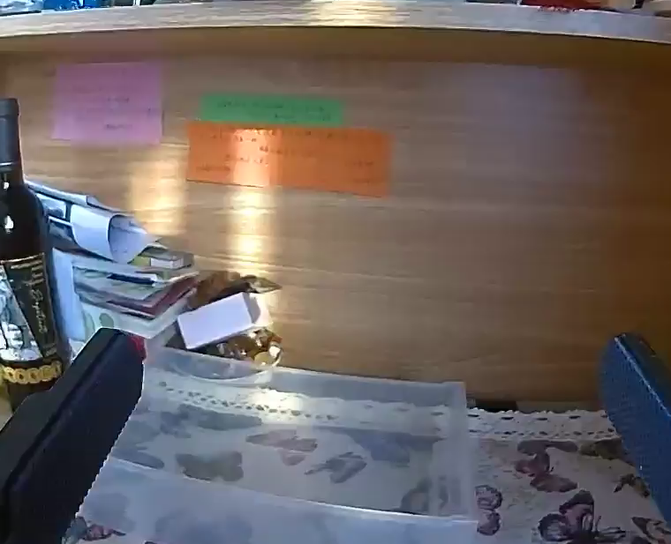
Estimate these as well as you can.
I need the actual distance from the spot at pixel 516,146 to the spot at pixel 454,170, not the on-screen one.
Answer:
0.06 meters
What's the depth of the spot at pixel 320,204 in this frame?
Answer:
0.52 meters
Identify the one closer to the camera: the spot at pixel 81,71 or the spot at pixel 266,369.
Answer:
the spot at pixel 266,369
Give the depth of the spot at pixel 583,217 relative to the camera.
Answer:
0.48 meters
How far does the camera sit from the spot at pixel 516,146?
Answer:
0.47 meters
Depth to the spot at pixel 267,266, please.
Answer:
0.55 meters
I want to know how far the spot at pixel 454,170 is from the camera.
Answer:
0.49 meters
